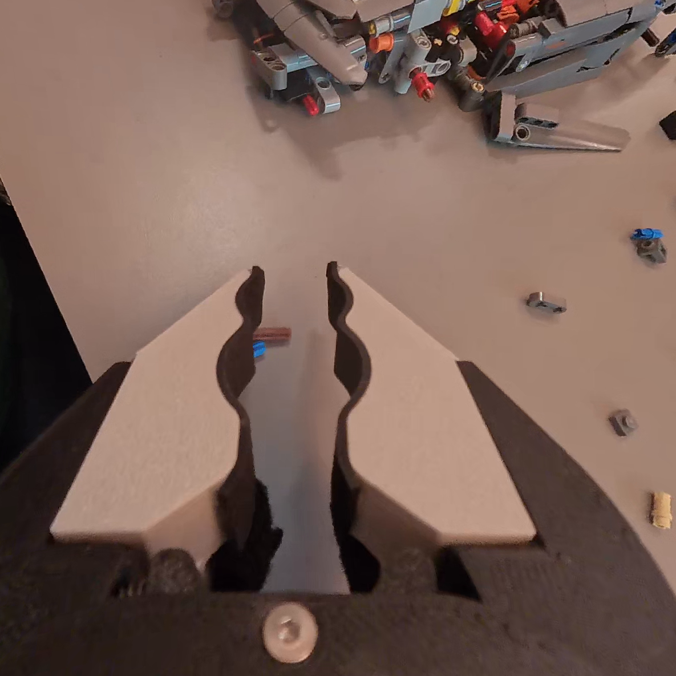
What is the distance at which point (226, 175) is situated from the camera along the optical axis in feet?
0.586

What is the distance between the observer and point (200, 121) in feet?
0.600

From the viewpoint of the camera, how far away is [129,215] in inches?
6.35

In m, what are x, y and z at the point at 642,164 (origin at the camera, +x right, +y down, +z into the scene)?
(0.157, -0.093, 0.254)

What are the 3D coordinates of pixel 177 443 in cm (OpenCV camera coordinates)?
(-2.7, 1.7, 7.4)

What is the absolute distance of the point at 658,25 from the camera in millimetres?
303

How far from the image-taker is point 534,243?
215 mm

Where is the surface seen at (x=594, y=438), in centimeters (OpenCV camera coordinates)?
(9.7, 3.8, 19.1)

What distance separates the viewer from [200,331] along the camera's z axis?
0.099 m

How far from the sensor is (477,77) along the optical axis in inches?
8.76

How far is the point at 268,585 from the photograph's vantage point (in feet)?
0.460

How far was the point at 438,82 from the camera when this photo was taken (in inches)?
9.08

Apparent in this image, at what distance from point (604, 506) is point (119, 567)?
2.68 inches

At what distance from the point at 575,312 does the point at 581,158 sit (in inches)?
3.52
